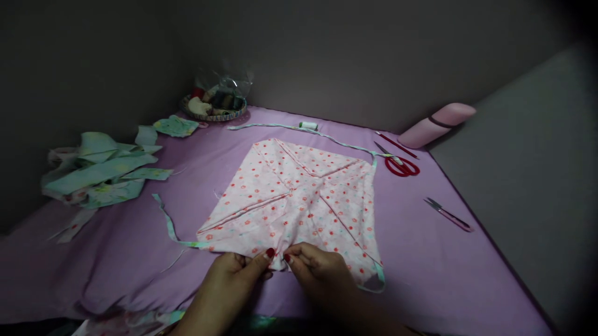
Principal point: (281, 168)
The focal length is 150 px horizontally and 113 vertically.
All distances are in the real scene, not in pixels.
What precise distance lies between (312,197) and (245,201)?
0.412 ft

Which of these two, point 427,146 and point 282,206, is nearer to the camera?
point 282,206

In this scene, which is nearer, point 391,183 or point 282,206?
point 282,206

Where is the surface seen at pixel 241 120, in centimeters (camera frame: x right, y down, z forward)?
(-12.0, -18.8, 43.3)

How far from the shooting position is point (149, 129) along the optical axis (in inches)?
12.92

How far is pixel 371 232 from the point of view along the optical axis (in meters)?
0.265

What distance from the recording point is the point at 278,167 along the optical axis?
0.332 meters

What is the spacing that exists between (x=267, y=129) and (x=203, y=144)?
18.0cm

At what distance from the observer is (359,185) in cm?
33.3

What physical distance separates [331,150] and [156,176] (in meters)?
0.405

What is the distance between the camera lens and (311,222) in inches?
9.03

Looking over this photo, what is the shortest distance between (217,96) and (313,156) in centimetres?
35.5

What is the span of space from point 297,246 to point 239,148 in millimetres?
285

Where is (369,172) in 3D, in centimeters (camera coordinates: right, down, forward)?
(21.9, 1.4, 36.1)

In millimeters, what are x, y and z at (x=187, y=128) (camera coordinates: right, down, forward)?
(-233, -131, 360)

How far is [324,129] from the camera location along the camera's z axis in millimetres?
463

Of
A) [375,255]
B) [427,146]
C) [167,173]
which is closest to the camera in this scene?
[375,255]

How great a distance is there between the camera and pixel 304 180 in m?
0.304

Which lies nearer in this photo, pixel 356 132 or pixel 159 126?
pixel 159 126

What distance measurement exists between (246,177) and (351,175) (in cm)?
24.3

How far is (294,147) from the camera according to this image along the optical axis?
37.4 cm

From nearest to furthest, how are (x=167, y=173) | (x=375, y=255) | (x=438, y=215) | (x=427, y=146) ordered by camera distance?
1. (x=375, y=255)
2. (x=167, y=173)
3. (x=438, y=215)
4. (x=427, y=146)

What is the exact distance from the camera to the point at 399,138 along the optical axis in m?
0.496
